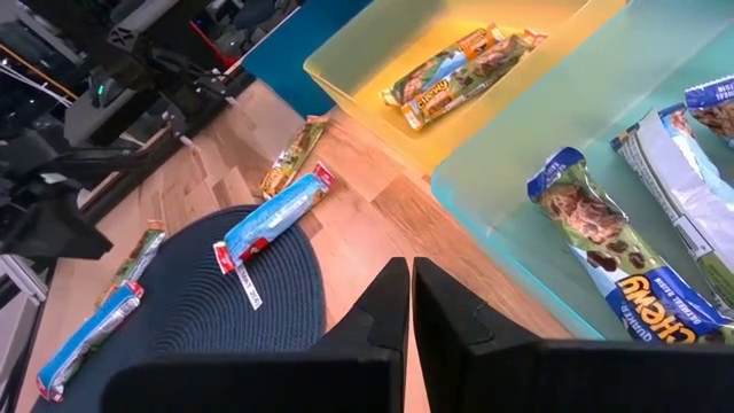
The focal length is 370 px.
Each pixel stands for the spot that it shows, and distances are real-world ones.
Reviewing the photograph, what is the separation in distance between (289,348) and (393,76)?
1.027ft

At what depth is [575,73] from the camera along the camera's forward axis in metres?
0.227

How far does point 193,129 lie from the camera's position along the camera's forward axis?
66.5 centimetres

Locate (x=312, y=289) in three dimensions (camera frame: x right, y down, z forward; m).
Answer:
(-0.048, 0.067, 0.297)

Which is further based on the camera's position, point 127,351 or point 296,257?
point 127,351

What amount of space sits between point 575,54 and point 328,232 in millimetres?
226

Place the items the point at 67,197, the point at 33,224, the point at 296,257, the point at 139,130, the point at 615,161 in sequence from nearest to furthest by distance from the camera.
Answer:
the point at 615,161
the point at 296,257
the point at 33,224
the point at 67,197
the point at 139,130

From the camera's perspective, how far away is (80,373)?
1.295 ft

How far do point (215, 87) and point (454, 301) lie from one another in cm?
71.1

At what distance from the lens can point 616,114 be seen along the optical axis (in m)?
0.247

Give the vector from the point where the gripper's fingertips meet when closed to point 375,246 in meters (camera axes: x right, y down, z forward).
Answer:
(-0.008, 0.013, 0.183)

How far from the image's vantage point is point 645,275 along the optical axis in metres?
0.167

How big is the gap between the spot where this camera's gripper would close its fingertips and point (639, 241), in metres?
0.137

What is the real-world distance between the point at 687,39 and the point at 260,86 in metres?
0.577

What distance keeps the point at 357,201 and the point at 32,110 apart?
4071 millimetres

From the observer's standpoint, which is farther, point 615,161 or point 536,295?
point 615,161

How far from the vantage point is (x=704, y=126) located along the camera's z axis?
0.211 m

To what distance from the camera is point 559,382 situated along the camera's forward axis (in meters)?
0.035

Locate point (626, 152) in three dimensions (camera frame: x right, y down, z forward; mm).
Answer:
(150, -32, 216)

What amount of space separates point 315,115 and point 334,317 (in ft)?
0.919

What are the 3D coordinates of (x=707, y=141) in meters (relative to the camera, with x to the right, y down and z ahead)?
(0.187, -0.036, 0.205)

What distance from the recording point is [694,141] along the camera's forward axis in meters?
0.188

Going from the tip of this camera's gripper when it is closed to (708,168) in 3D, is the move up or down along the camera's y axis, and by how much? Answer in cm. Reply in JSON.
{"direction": "up", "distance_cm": 3.7}

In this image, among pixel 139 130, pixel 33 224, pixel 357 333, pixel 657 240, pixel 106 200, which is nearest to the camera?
pixel 357 333

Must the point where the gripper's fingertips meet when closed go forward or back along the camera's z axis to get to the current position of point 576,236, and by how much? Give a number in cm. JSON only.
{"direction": "forward", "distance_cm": 8.6}

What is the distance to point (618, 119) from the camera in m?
0.246

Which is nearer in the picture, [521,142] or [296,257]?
[521,142]
